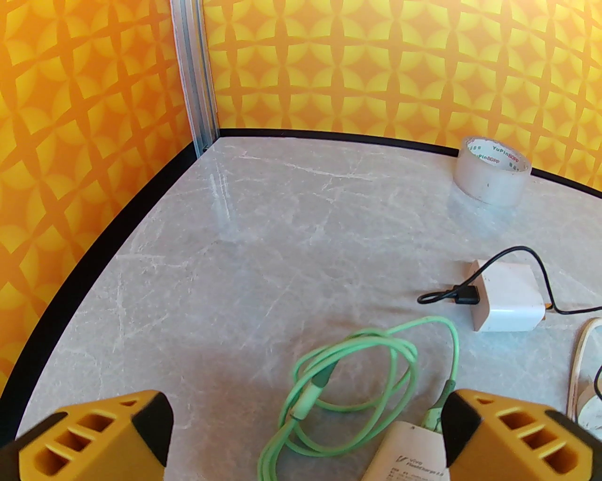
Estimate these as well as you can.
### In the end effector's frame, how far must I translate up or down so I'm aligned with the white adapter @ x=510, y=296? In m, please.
down 0.024 m

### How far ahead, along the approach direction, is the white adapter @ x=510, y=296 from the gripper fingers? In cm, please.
approx. 7.4 cm

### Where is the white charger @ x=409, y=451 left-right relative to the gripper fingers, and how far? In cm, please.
right 5.8 cm

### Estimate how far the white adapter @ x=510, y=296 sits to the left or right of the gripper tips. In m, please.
right 0.152 m

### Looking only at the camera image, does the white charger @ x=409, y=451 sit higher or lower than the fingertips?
lower

